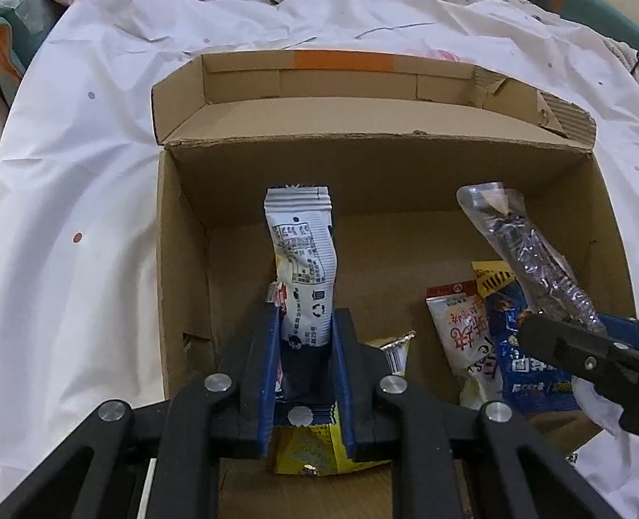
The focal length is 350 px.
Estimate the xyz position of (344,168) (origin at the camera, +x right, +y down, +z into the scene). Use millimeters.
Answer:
(14, -49, 182)

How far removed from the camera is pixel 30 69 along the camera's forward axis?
0.798 ft

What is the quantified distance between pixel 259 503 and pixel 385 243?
189 mm

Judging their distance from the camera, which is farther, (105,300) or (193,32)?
(193,32)

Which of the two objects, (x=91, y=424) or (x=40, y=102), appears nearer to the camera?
(x=91, y=424)

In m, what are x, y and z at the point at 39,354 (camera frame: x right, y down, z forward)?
(-0.222, 0.083, 0.206)

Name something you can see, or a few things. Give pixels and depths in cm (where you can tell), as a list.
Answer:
- cardboard box (188, 263)
- white packet (303, 257): 11.4 cm

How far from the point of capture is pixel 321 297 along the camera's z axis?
11.4 cm

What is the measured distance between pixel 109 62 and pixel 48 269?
0.851 feet

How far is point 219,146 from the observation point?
0.477 feet

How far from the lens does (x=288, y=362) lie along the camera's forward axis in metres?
0.115

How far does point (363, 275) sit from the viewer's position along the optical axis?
9.47 inches

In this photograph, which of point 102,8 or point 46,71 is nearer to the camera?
point 46,71

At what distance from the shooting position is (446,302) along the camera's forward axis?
9.00 inches

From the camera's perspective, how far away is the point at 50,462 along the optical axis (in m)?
0.047

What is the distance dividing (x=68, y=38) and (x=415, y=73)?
405 millimetres

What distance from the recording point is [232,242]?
0.235 m

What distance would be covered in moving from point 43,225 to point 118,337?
12.7cm
